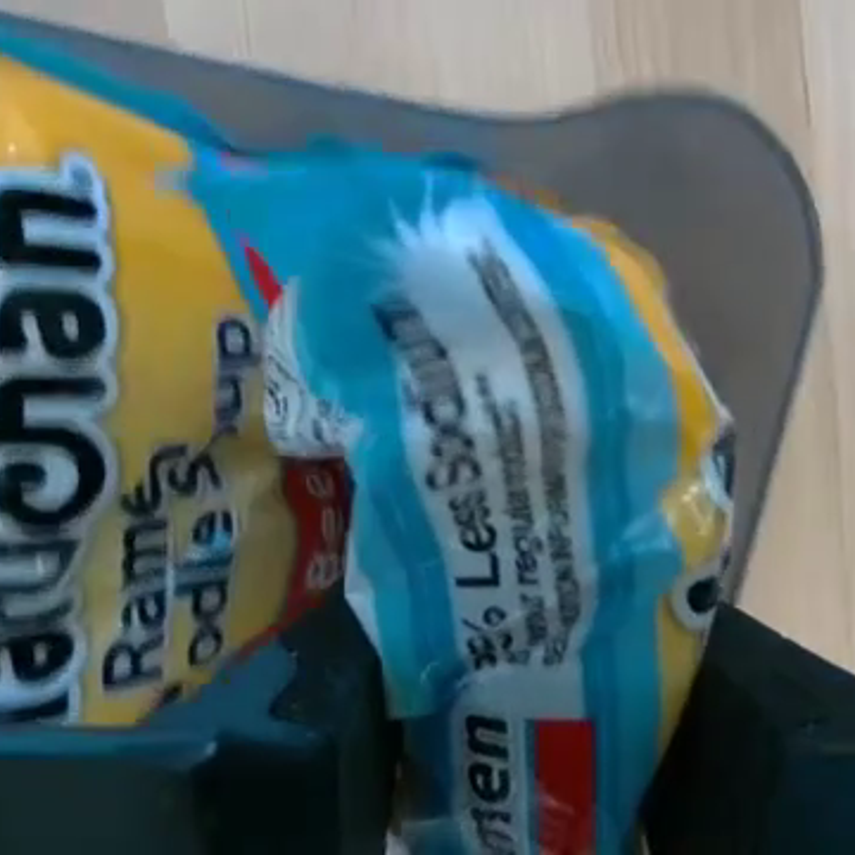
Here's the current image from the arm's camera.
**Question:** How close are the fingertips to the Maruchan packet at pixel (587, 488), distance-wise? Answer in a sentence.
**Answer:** The distance from the fingertips to the Maruchan packet at pixel (587, 488) is 4.8 cm.

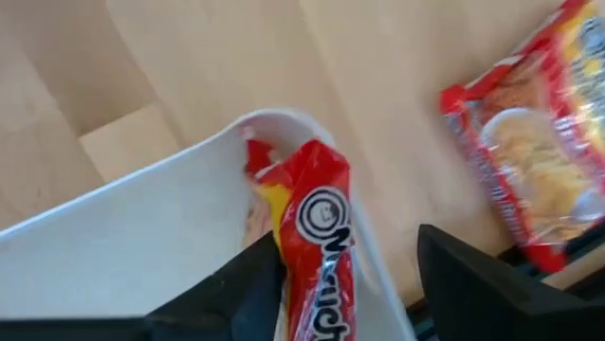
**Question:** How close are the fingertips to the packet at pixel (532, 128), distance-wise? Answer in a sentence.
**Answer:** The distance from the fingertips to the packet at pixel (532, 128) is 14.5 cm.

